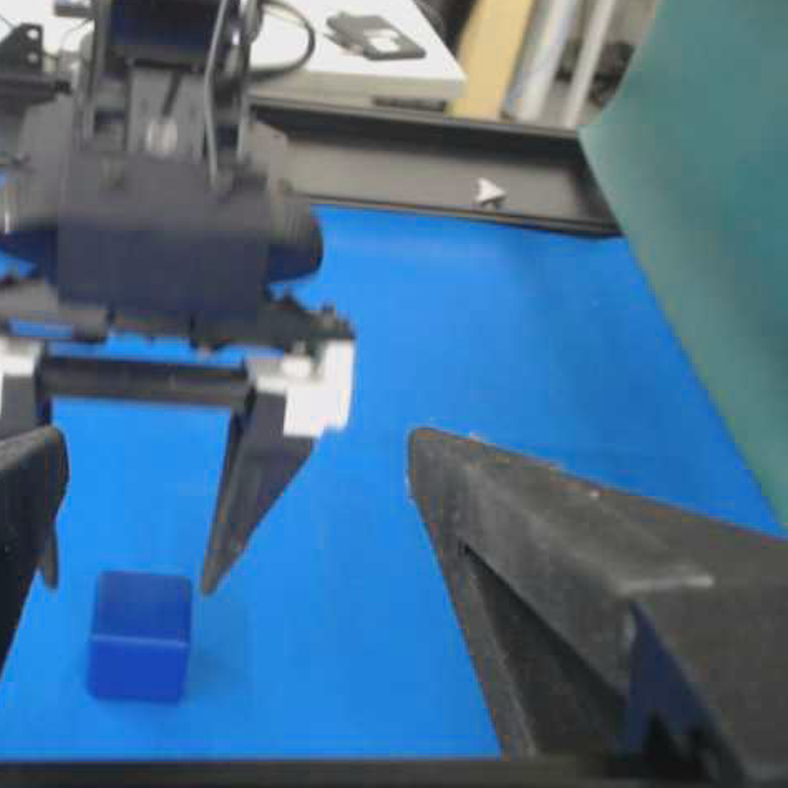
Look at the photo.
the blue block width across	0.038 m
the blue block distance from lens	0.428 m
